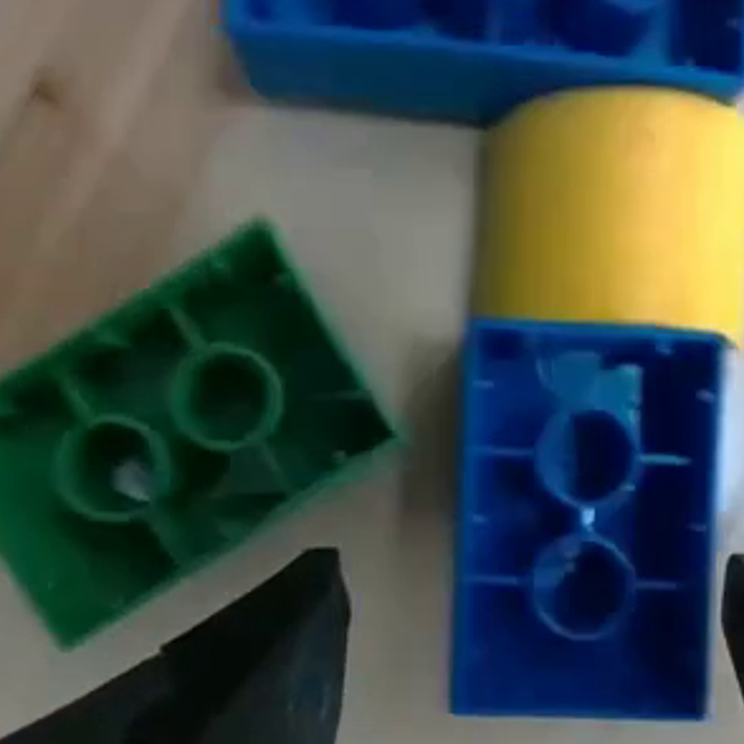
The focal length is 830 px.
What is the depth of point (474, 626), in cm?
9.9
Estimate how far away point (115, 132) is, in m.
0.12
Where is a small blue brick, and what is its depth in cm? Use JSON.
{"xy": [585, 555], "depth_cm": 10.1}
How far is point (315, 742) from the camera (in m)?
0.09
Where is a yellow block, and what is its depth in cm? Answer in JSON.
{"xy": [618, 216], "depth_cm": 10.1}
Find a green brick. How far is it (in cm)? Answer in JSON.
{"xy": [163, 426], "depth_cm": 10.3}
